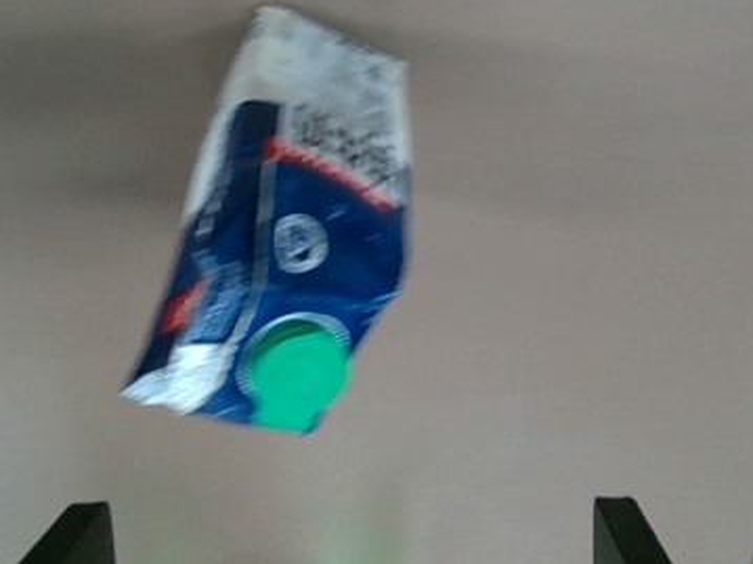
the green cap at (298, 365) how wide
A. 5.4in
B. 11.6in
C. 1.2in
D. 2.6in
C.
